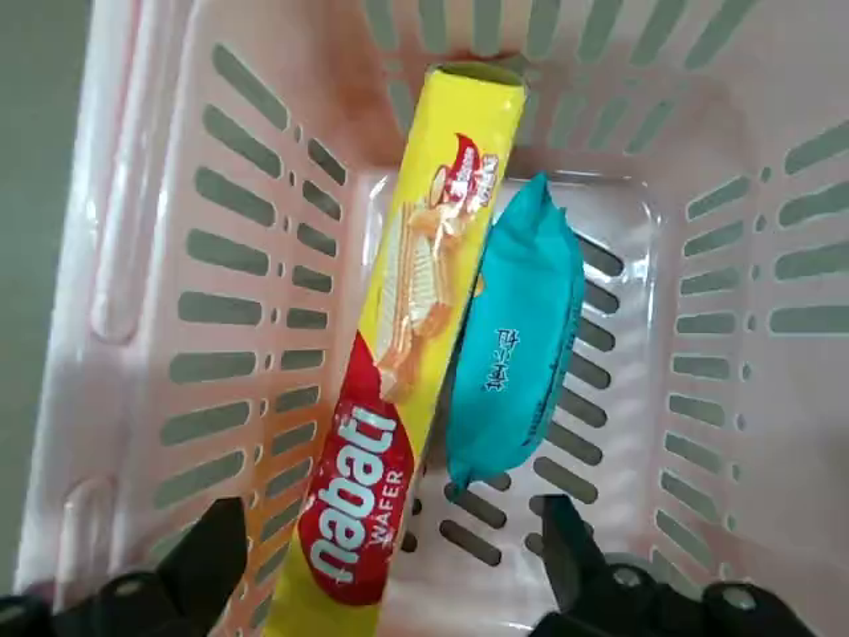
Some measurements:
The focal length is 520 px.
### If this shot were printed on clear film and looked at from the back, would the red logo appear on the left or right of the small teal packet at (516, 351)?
right

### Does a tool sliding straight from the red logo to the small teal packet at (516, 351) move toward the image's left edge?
no

